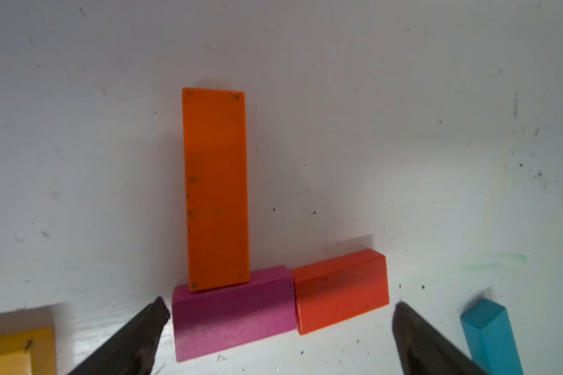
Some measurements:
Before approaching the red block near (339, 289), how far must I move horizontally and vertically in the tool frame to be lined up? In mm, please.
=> Right 37 mm and down 21 mm.
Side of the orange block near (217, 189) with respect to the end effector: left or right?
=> Left.
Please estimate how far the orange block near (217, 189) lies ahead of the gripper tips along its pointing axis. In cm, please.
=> About 3.6 cm.
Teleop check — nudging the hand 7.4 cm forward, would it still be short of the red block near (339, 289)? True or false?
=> False.
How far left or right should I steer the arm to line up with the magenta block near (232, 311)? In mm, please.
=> Left 21 mm.
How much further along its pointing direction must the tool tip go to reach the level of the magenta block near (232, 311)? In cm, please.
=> About 1.5 cm.
